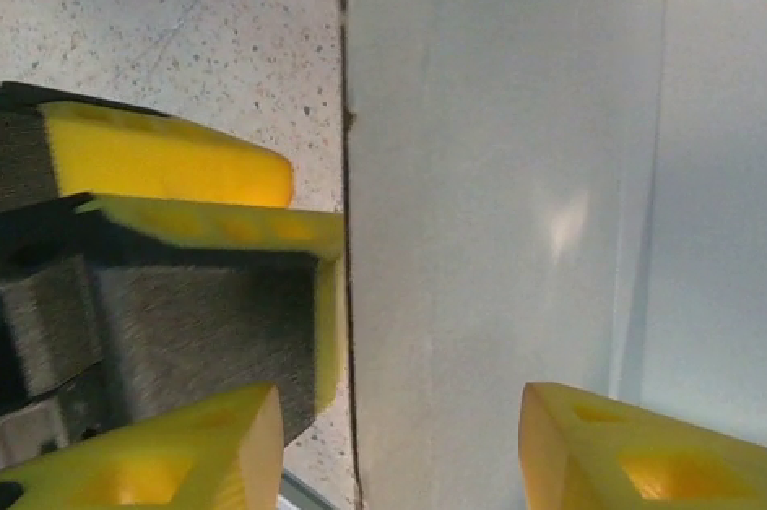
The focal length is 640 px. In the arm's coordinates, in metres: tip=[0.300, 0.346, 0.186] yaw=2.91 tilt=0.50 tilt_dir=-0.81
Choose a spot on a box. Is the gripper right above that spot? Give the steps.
Box: pixel (686, 75)
Spot straight below the gripper: (584, 189)
Error right in the picture ≈ 0.034 m
Error up in the picture ≈ 0.044 m
Picture right, in the arm's axes = (cos(yaw), sin(yaw)) = (cos(2.91), sin(2.91)) = (-0.973, 0.230)
Picture up, in the arm's axes = (-sin(yaw), cos(yaw)) = (-0.230, -0.973)
Move = error right × picture right + error up × picture up = 0.034 × (-0.973, 0.230) + 0.044 × (-0.230, -0.973) = (-0.043, -0.035) m
Goal = tip + move = (0.300, 0.346) + (-0.043, -0.035) = (0.257, 0.311) m
Length of the move = √((-0.043)² + (-0.035)²) = 0.055 m
Lined up (within 0.02 m)? 0.055 ≥ 0.02, so no
